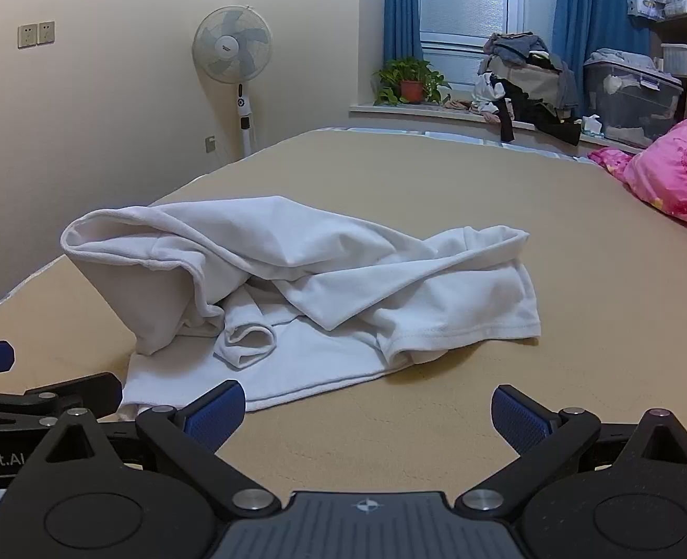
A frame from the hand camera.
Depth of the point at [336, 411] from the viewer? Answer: 0.315 m
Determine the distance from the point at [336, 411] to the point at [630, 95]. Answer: 2.174 m
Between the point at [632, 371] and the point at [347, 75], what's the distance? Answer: 2.037 m
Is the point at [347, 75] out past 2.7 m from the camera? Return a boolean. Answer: false
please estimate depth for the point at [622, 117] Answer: 1.552 m
